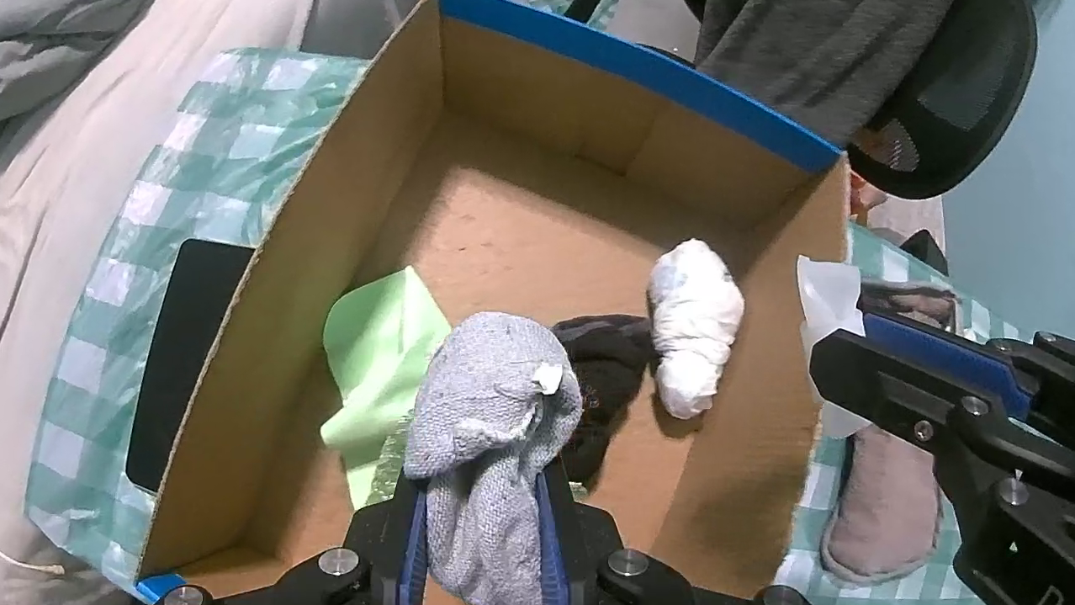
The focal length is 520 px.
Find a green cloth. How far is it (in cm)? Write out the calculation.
Pixel: (385, 330)
Edge pixels: (341, 455), (408, 267)
Size in the image = √((408 - 341)² + (455 - 267)²) = 200 px
Real size ≈ 10.8 cm
Distance from the camera = focal length · real size / size in the image = 520 · 10.8 / 200 = 28.1 cm
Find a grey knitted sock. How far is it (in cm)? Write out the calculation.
Pixel: (497, 402)
Edge pixels: (407, 443), (540, 471)
Size in the image = √((540 - 407)² + (471 - 443)²) = 136 px
Real size ≈ 2.7 cm
Distance from the camera = focal length · real size / size in the image = 520 · 2.7 / 136 = 10.3 cm
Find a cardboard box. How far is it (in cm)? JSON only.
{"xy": [511, 151], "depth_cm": 31.2}
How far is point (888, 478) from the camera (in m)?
0.243
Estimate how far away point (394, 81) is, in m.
0.227
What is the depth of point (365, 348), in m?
0.276
